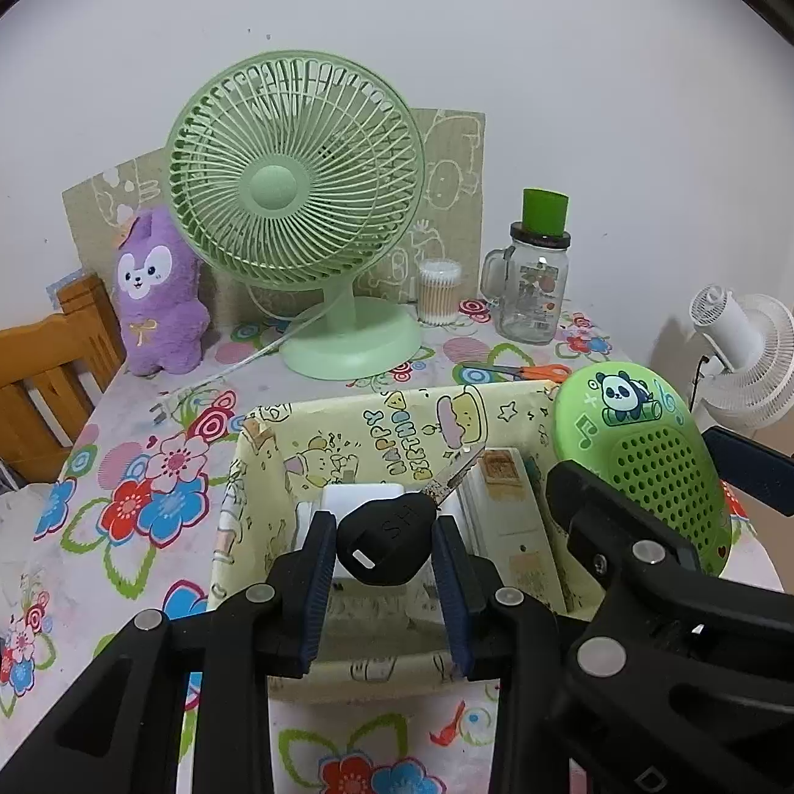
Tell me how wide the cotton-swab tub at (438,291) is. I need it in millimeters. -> 53 mm.
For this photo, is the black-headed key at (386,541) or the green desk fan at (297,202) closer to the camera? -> The black-headed key.
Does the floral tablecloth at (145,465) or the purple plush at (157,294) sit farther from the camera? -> The purple plush.
